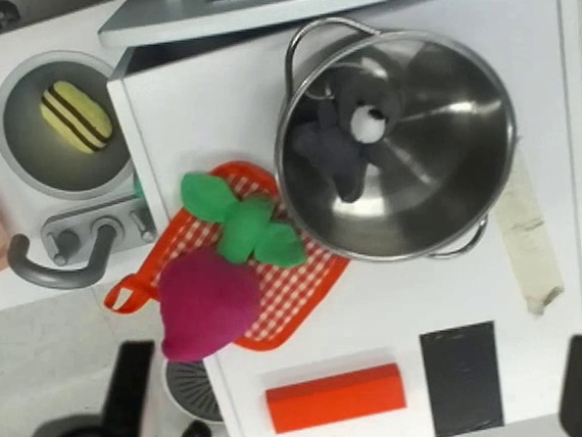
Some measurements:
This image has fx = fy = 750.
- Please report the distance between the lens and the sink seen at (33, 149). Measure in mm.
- About 822 mm.
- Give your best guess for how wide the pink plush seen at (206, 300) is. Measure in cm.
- Roughly 5.9 cm.
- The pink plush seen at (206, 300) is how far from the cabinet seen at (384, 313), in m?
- ~0.127 m
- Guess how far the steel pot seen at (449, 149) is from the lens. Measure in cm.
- It's roughly 40.1 cm from the lens.
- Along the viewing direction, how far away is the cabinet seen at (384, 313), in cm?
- The cabinet seen at (384, 313) sits about 48.0 cm away.
